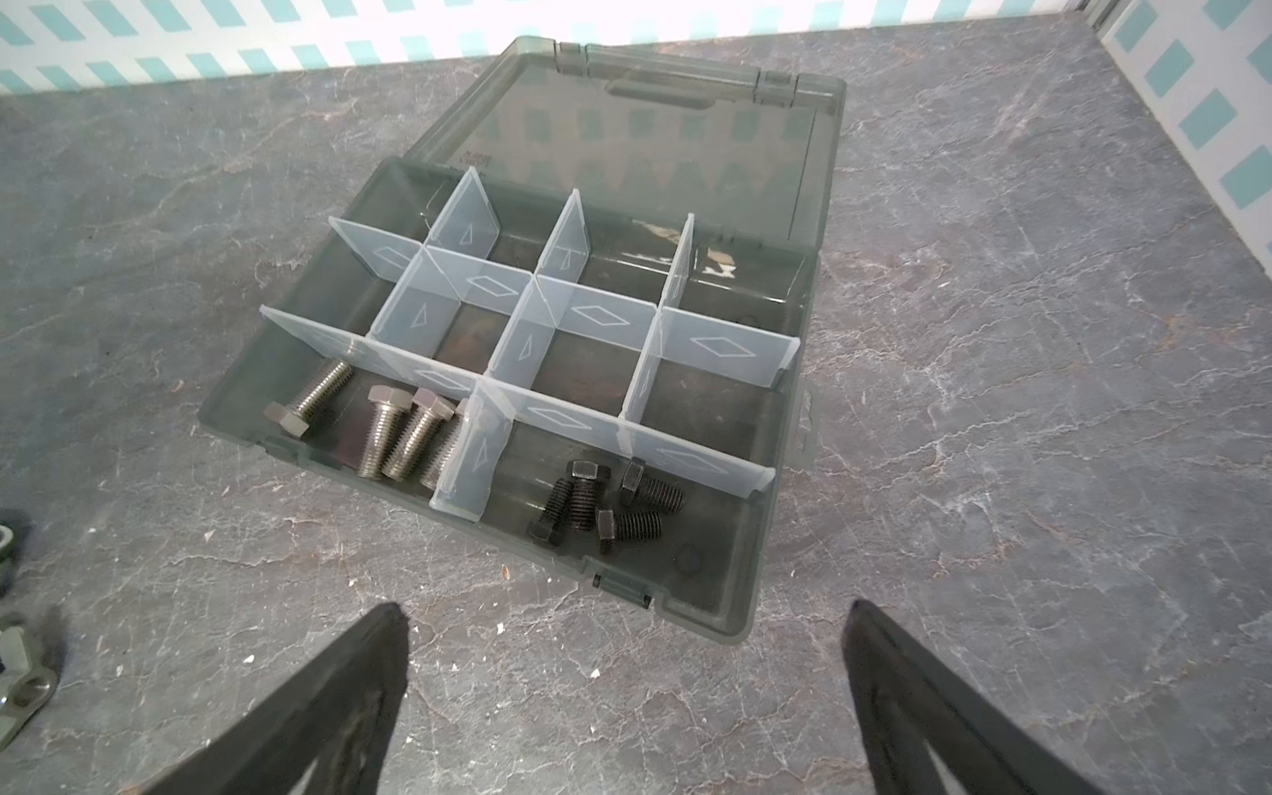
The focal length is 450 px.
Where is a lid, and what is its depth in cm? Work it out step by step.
Pixel: (673, 136)
Edges: (460, 98), (832, 164)
Size in pixels = sqrt((832 - 460)**2 + (164 - 98)**2) = 378 px
Actual size ~ 30.4 cm
Depth = focal length * actual size / size in pixels = 450 * 30.4 / 378 = 36.2 cm
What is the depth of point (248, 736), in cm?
6.2
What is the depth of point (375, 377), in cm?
29.4
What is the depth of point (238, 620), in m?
0.240
